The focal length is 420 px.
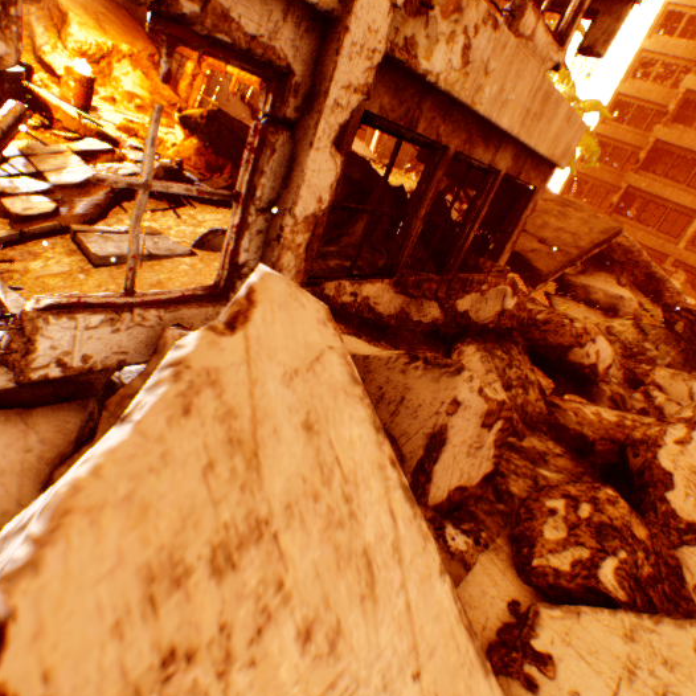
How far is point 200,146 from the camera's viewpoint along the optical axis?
305 inches

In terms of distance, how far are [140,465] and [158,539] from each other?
253 mm

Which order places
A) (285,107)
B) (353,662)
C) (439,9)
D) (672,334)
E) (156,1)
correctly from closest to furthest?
(353,662) < (156,1) < (285,107) < (439,9) < (672,334)

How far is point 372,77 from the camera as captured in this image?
2.70m

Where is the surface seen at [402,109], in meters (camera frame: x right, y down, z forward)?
(0.46, -1.96, 3.33)

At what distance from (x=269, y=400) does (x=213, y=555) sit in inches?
24.3

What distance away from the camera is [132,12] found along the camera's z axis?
13.0m

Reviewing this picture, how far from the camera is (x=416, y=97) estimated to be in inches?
132

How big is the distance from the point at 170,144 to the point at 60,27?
234 inches

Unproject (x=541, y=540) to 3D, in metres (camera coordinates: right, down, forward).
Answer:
(1.38, 1.35, 3.00)

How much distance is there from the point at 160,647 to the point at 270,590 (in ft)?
1.24

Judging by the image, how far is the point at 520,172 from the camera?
216 inches

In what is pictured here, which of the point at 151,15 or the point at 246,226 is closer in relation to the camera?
the point at 151,15

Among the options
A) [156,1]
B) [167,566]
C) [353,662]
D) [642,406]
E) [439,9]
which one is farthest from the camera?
[642,406]

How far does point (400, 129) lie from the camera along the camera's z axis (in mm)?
3521

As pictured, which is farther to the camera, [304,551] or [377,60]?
[377,60]

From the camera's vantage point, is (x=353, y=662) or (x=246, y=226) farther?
(x=246, y=226)

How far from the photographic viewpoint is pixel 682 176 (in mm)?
34895

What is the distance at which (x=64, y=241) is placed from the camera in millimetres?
4652

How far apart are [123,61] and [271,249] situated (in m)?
11.9

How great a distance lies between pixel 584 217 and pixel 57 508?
37.0 feet

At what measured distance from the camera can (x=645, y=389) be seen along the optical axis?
5941 millimetres

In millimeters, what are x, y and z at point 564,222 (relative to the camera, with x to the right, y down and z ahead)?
(5154, -2982, 9529)
